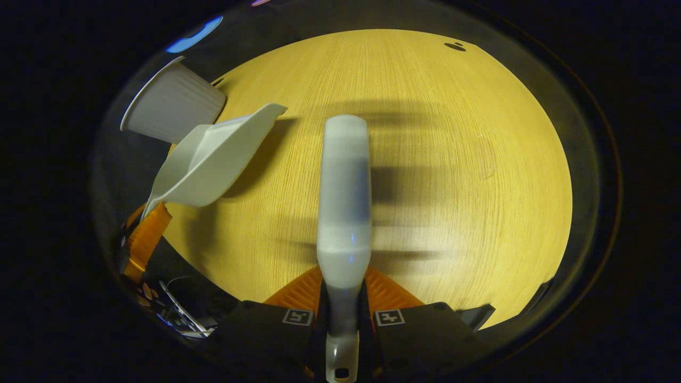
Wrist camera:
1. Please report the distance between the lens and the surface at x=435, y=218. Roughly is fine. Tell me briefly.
Somewhere near 154 millimetres.
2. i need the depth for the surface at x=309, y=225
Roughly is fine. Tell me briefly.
Approximately 186 millimetres.
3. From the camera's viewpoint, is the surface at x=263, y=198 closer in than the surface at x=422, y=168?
no
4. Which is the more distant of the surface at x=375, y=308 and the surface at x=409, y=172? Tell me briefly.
I think the surface at x=409, y=172.
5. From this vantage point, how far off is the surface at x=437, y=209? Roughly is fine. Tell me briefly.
I'd say 155 millimetres.
